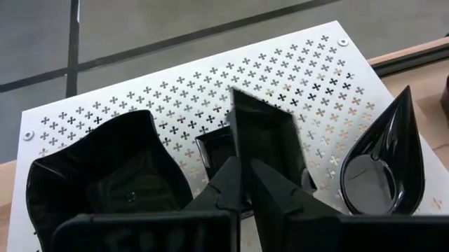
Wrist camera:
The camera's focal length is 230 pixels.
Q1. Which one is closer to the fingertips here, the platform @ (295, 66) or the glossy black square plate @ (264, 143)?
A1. the glossy black square plate

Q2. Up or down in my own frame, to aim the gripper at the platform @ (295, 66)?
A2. up

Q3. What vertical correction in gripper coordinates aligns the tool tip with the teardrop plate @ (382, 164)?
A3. 2.1cm down

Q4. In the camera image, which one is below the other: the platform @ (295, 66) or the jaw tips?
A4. the jaw tips

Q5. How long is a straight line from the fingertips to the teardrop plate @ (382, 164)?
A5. 10.6cm

